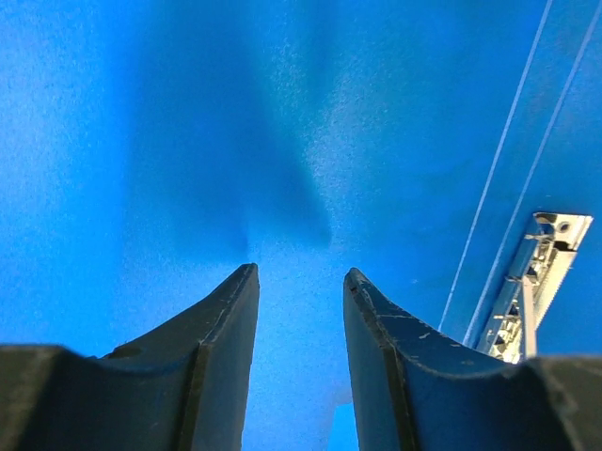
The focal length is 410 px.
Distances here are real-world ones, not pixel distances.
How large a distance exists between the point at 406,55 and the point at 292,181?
6.0 centimetres

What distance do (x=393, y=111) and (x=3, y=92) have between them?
0.430 feet

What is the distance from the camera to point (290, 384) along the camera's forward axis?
221mm

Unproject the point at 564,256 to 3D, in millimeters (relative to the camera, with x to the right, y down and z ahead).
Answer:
(124, 15, 190)

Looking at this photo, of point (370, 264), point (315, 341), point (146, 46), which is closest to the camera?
point (146, 46)

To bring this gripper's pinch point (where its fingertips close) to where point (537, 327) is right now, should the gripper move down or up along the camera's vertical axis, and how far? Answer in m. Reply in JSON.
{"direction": "down", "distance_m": 0.035}

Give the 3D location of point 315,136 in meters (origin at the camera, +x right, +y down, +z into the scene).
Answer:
(0.005, -0.033, 0.150)

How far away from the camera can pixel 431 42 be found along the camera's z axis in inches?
5.42

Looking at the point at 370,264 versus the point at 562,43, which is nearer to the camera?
the point at 562,43

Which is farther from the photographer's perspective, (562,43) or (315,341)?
(315,341)

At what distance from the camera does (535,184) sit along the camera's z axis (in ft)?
0.565

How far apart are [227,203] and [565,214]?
0.488ft

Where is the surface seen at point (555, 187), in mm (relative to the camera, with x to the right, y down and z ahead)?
(109, -16, 174)

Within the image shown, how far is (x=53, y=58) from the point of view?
126 millimetres

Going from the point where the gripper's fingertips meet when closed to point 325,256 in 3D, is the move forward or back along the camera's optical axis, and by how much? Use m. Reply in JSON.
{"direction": "forward", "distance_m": 0.029}

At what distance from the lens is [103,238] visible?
0.528ft

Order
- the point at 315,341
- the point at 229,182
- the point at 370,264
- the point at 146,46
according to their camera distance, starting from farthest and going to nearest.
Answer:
the point at 315,341, the point at 370,264, the point at 229,182, the point at 146,46

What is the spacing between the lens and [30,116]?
0.133m

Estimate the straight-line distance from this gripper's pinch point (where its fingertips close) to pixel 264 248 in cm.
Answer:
2.9

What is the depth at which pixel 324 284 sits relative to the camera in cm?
18.7

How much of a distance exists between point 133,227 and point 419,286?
0.131 metres

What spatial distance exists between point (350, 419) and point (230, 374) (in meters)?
0.176

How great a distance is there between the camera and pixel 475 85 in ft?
0.482

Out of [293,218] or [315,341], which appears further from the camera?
[315,341]

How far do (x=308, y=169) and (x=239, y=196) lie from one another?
1.15 inches

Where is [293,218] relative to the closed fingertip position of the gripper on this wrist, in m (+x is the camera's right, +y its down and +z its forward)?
(-0.002, -0.022, 0.018)

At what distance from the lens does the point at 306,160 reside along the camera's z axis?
154mm
